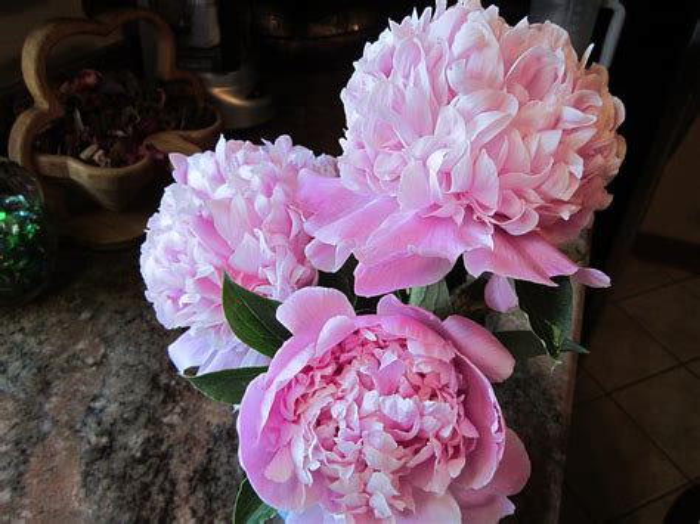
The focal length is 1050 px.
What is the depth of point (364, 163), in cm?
50.6
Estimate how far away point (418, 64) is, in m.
0.501
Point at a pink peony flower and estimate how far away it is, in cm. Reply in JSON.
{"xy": [229, 239], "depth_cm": 56.2}
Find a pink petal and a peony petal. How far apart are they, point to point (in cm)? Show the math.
Pink petal: pixel (520, 259), depth ≈ 49.0 cm
Peony petal: pixel (263, 453), depth ≈ 51.7 cm
Gap across the image ≈ 15.6 cm
Depth gap = 51.7 - 49.0 = 2.7 cm
Straight-line distance = √(gap across the image² + depth gap²) = √(15.6² + 2.7²) = 15.8 cm
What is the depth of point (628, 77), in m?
1.227
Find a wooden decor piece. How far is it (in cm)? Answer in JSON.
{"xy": [84, 174], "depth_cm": 95.4}
